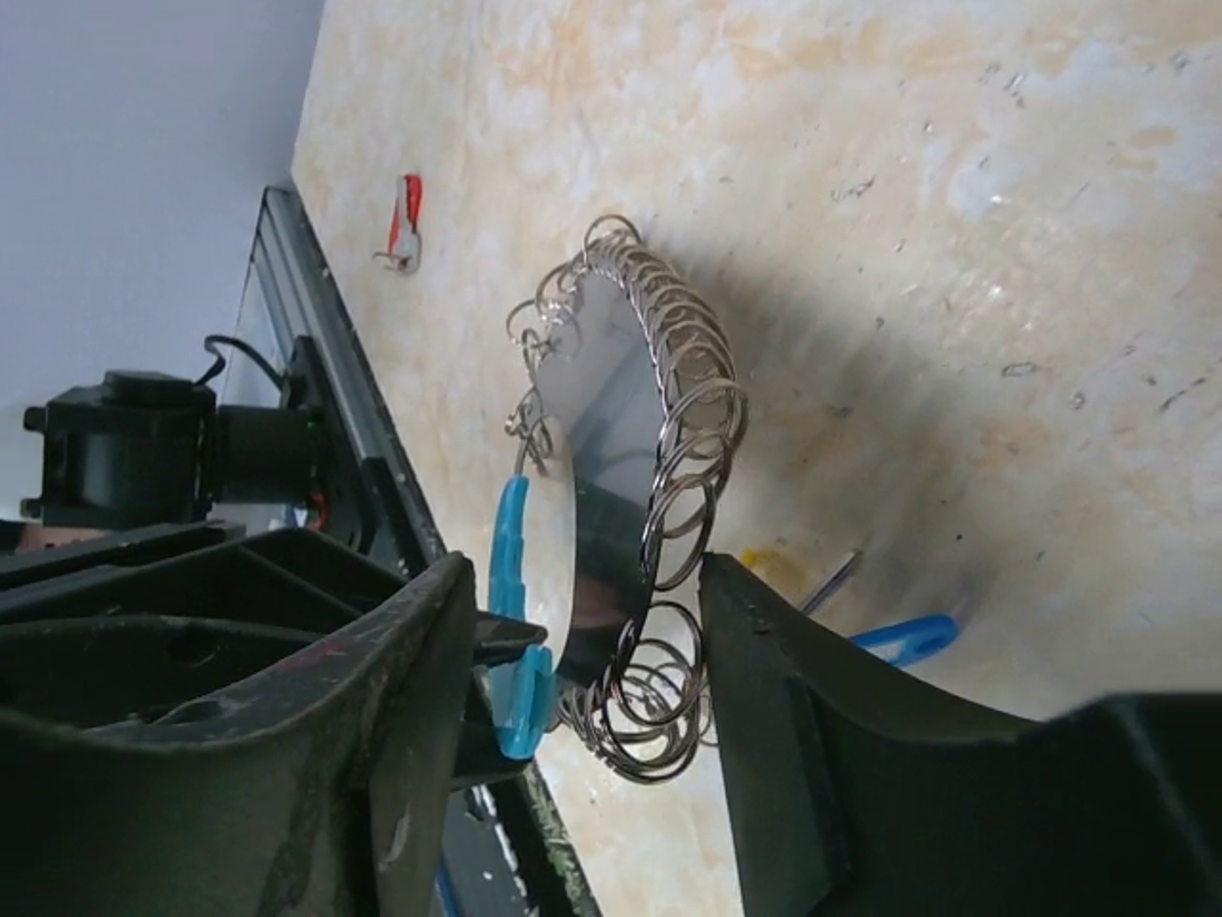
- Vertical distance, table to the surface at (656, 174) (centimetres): 0.0
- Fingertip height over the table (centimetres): 6.7
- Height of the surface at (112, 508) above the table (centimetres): 12.6
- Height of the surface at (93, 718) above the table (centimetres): 14.7
